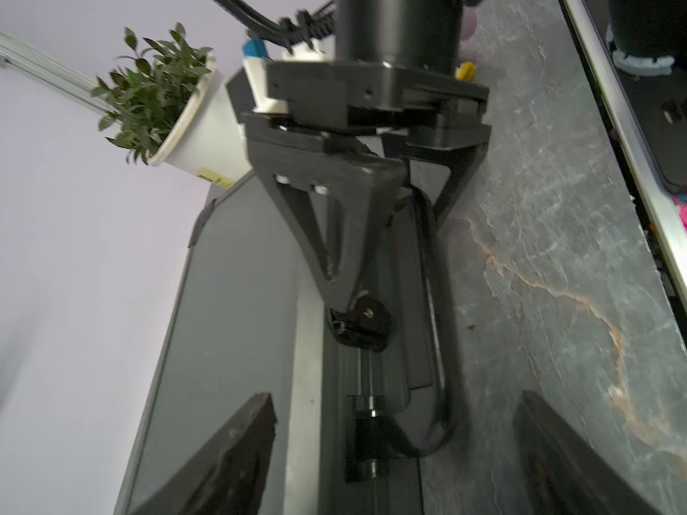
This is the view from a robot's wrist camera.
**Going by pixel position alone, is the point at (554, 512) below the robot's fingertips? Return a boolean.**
true

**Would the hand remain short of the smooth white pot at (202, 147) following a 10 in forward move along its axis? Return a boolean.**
true

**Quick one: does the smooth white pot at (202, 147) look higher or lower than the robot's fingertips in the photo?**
higher

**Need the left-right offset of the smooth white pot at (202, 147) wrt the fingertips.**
9.6 in left

